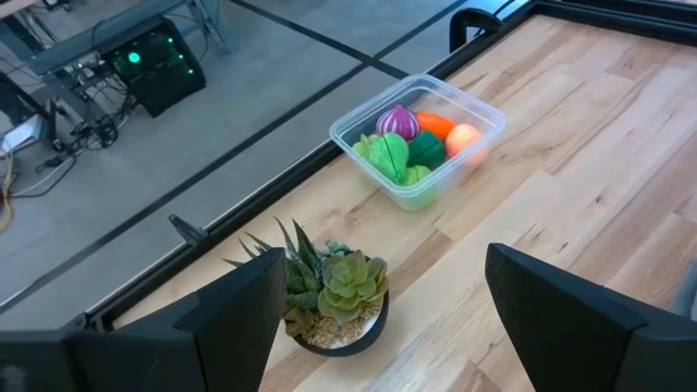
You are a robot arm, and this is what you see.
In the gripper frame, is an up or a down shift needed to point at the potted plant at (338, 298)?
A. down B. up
A. down
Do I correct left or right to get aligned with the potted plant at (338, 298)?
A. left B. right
A. left
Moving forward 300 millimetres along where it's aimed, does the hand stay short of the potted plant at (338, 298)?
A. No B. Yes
A. No
